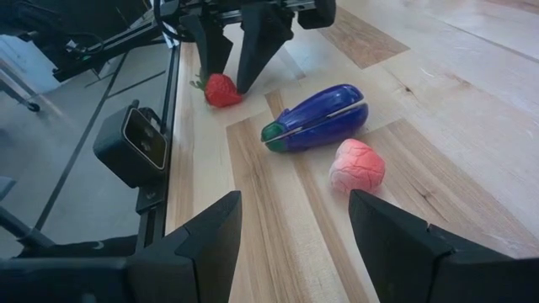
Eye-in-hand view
If you rotated the image a full 360 degrees, which side of the lumpy pink fruit at (356,165) would the green cap at (272,131) be on, left or right?
left
Scanning the photo from the right edge inward, does the green cap at (272,131) show up earlier than the lumpy pink fruit at (356,165)?
no
